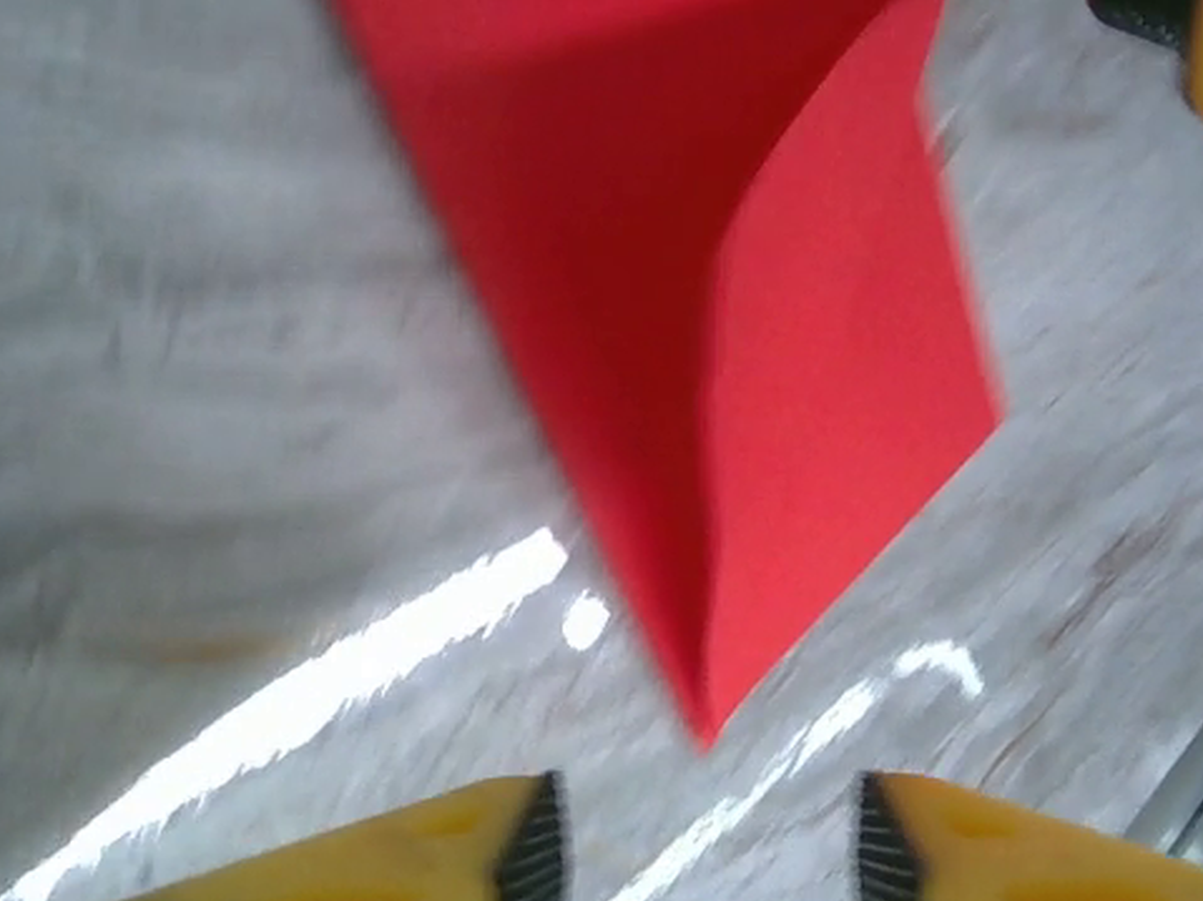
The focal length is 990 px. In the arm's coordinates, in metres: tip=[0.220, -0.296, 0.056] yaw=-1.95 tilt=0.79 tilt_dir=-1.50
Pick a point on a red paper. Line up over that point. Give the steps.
Red paper: at (646, 61)
Going straight down, the gripper lands at: (470, 696)
Error right in the image ≈ 0.027 m
Error up in the image ≈ 0.083 m
Image right, in the arm's axes = (cos(yaw), sin(yaw)) = (cos(-1.95), sin(-1.95)) = (-0.370, -0.929)
Image up, in the arm's axes = (-sin(yaw), cos(yaw)) = (0.929, -0.370)
Move = error right × image right + error up × image up = 0.027 × (-0.370, -0.929) + 0.083 × (0.929, -0.370) = (0.067, -0.056) m
Target = tip + move = (0.220, -0.296) + (0.067, -0.056) = (0.287, -0.352) m
Distance to move = √(0.067² + (-0.056)²) = 0.087 m
Lined up to begin with (within 0.02 m)? 0.087 ≥ 0.02, so no
